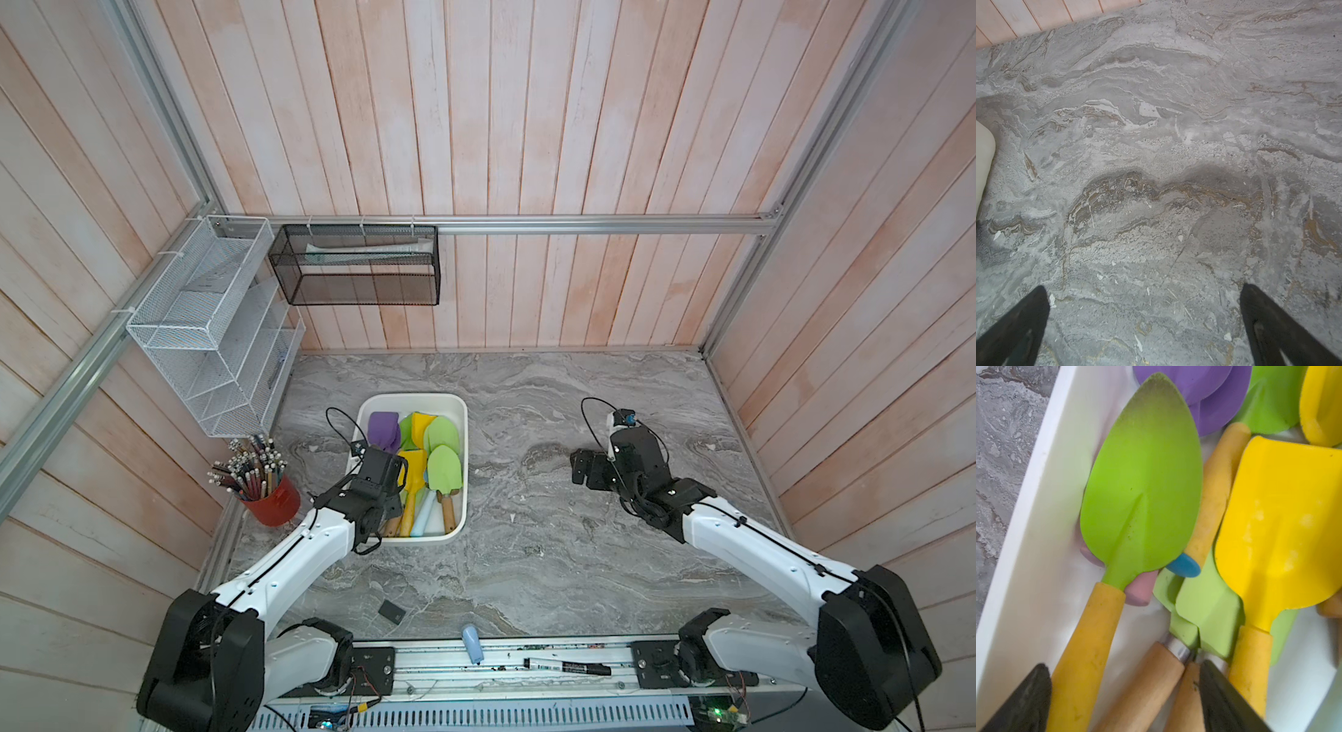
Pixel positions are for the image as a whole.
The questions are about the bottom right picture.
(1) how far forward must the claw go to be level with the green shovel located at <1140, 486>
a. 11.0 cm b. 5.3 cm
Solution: b
